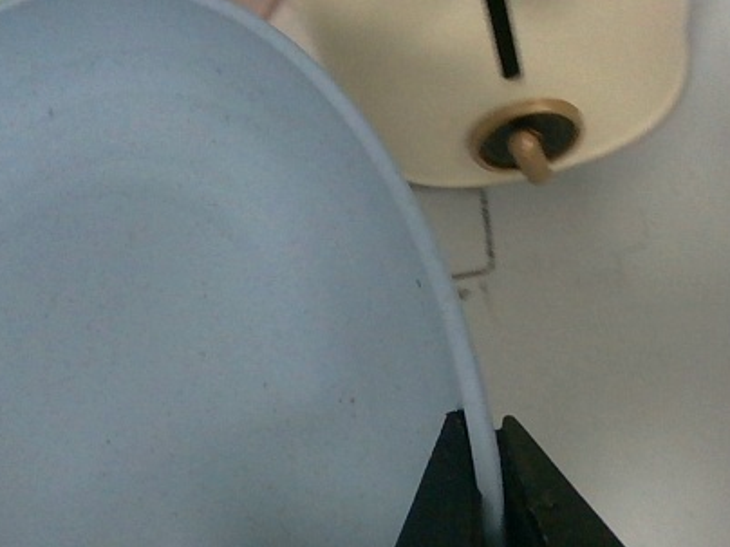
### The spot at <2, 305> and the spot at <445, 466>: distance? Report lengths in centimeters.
They're about 13 centimeters apart.

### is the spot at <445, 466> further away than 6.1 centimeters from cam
Yes.

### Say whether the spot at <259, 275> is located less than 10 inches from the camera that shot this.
Yes.

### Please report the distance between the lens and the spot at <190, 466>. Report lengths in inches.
The spot at <190, 466> sits about 5 inches away.

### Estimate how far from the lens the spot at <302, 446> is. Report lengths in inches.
The depth is 5 inches.

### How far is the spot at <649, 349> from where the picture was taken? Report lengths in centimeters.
About 25 centimeters from the camera.

